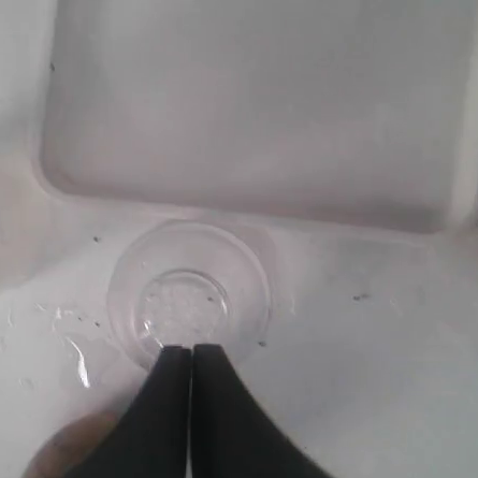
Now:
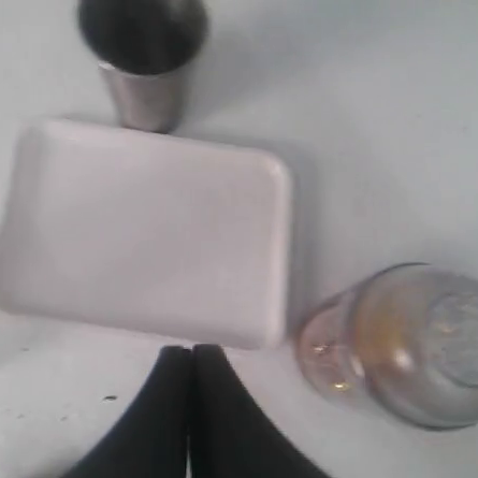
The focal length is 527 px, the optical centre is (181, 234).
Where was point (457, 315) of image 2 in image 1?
out of view
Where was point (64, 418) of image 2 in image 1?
[158, 328]
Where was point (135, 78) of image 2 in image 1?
out of view
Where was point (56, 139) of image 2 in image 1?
out of view
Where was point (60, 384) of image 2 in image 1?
[148, 284]
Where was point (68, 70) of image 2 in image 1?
out of view
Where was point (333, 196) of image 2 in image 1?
out of view
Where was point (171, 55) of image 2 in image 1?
out of view
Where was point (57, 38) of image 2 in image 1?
out of view
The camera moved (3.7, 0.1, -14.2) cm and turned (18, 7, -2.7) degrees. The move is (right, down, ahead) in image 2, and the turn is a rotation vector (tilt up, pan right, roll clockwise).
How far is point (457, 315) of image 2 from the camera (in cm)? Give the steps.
Match in image 1: out of view, so can't triangulate
Depth ≈ 26.1 cm
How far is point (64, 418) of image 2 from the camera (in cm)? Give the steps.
Match in image 1: (158, 328)
Lens distortion: small
With the camera's turn undone = (158, 328) rotated by (-18, -7, 2.7) degrees = (76, 516)
Shift in y = 516 − 418 = 98 px
Pixels from centre = 516 − 234 = 282 px
Depth = (focal length × move down − pixels from centre × move ahead) ÷ shift = (527 × 0.1 − 282 × (-14.2)) ÷ 98 = (52.7 − (-4004.4)) ÷ 98 = 4057.1 ÷ 98 = 41.4 cm
